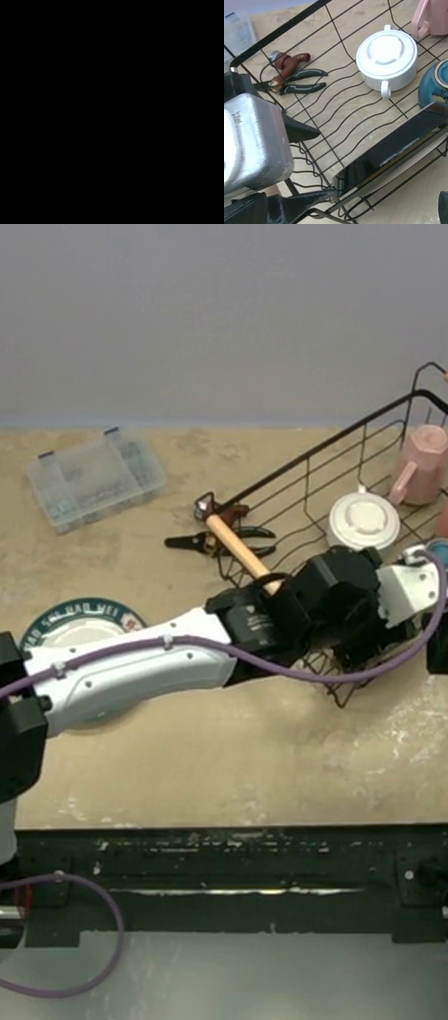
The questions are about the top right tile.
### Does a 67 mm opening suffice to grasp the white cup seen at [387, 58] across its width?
no

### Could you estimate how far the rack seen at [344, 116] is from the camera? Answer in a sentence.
The range from the camera to the rack seen at [344, 116] is 547 mm.

